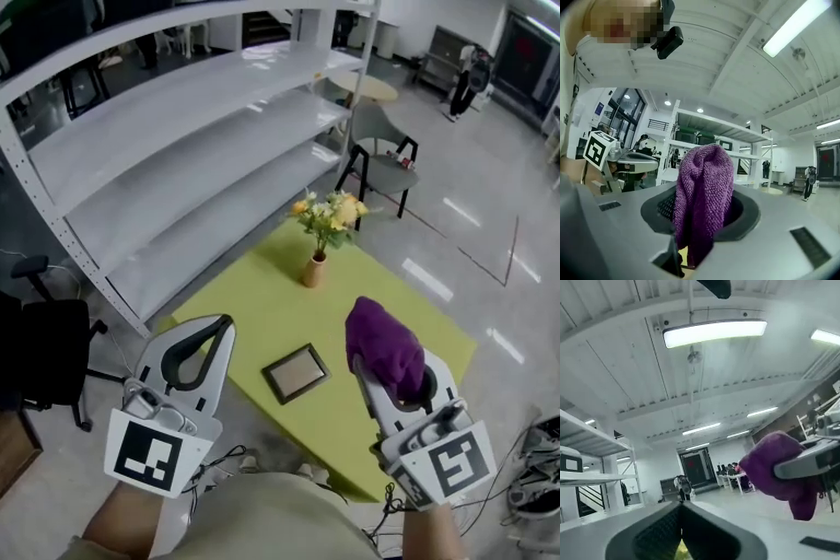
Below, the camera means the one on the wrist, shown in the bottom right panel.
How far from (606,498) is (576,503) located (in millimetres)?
2144

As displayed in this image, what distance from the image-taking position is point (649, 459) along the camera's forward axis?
188.79 inches

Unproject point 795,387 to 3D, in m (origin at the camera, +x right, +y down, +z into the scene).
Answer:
(3.223, -1.149, 4.151)

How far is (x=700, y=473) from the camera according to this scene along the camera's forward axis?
5406 mm

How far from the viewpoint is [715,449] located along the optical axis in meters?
5.74

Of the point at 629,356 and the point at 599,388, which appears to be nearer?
the point at 629,356

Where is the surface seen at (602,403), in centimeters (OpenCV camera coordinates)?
(-179.2, -36.4, 209.5)

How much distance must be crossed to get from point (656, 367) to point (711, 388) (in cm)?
141.6

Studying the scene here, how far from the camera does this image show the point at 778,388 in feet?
12.91

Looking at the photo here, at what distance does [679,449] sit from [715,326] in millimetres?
4540

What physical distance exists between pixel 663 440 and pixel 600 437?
339.8 centimetres

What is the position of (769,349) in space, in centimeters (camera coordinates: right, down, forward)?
(133.4, -133.9, 233.7)

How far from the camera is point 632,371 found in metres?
1.84

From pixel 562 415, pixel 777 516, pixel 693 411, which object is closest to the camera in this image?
pixel 562 415

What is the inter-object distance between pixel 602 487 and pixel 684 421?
9.769 ft

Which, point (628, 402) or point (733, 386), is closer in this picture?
point (628, 402)

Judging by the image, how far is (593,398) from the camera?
183.9 cm

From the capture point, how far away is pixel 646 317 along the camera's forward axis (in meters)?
1.23

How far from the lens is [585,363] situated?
1.33 m

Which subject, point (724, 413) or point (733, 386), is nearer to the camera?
point (733, 386)

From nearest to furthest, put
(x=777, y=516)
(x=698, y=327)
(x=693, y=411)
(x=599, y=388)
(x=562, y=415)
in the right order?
(x=562, y=415), (x=698, y=327), (x=599, y=388), (x=777, y=516), (x=693, y=411)

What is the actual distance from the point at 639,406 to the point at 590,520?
2.31 m

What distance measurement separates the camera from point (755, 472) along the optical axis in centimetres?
20.0
